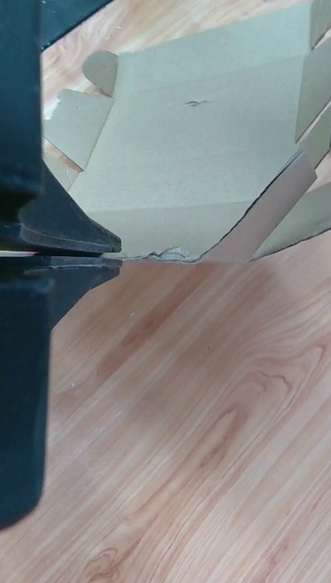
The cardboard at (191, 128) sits 30 cm from the camera.
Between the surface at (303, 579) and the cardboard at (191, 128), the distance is 33 cm.
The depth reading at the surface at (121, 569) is 28 cm.
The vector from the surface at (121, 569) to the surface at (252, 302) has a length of 21 cm.
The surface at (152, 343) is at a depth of 31 cm.
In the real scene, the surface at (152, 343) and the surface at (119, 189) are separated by 13 cm, point to point.
